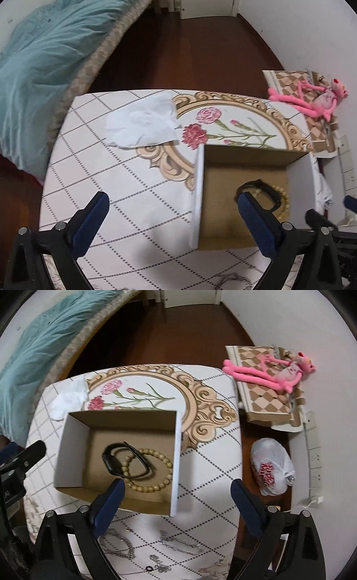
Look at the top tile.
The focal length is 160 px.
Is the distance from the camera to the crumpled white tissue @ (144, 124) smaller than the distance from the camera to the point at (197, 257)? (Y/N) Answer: N
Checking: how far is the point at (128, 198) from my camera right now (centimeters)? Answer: 22 centimetres
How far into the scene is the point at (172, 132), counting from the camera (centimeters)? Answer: 26 centimetres
